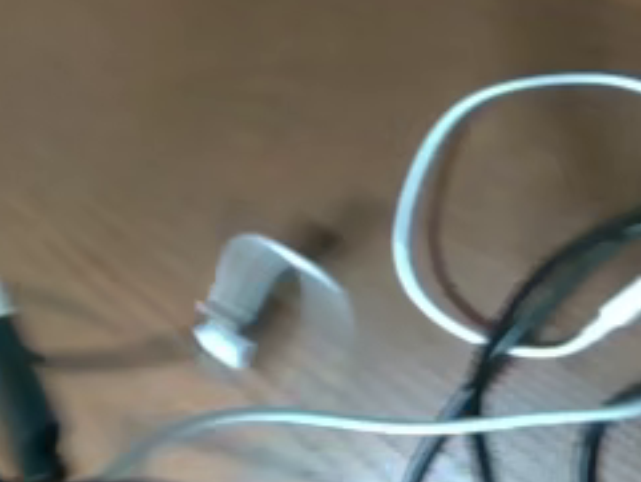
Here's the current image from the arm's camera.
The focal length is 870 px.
In the real scene, pixel (118, 201) and pixel (115, 70) are separated by 5.7 centimeters, point to point.
Along the camera's viewing axis, pixel (115, 70) is 37.7 centimeters out.
Relative to the camera, pixel (118, 201) sits at a depth of 36.6 centimeters.
Pixel (315, 459) is at a depth of 30.4 centimeters.
